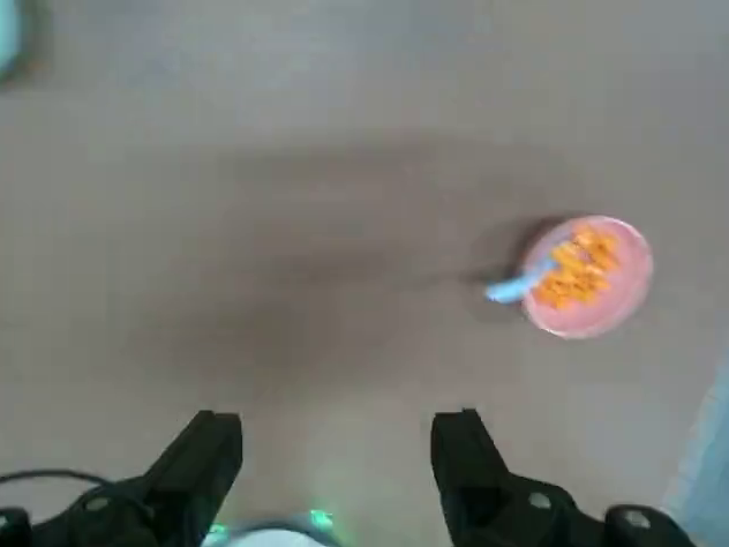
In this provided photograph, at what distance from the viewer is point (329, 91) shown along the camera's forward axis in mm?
404

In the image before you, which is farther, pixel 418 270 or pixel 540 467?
pixel 540 467

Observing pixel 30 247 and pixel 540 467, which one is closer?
pixel 30 247

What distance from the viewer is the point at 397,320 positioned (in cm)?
50.8

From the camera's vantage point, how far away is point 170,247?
0.44 meters

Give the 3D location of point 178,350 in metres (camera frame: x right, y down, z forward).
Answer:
(-0.201, 0.083, 0.481)

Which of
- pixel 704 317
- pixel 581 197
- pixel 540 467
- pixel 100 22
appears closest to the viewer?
pixel 100 22

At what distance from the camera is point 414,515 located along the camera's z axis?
0.64 m

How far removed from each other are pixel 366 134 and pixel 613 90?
9.95 inches

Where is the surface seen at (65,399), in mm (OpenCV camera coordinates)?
(-327, 138, 485)

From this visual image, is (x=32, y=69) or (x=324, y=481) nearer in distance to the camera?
(x=32, y=69)

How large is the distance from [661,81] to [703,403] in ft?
1.56

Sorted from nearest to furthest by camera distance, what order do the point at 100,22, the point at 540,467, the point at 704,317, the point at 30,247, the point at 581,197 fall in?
the point at 100,22 → the point at 30,247 → the point at 581,197 → the point at 704,317 → the point at 540,467

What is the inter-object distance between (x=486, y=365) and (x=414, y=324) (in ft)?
0.38

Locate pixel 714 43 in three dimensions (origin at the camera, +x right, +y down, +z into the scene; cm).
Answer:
(34.6, -22.8, 43.9)

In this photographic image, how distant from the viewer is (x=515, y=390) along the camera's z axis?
577 mm

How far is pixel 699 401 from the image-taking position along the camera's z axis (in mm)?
639

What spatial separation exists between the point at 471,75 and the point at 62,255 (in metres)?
0.42

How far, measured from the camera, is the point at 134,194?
16.27 inches

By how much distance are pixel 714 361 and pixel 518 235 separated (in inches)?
14.92

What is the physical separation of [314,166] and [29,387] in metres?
0.38

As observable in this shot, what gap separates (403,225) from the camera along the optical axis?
1.525ft

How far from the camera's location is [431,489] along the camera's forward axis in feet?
2.05
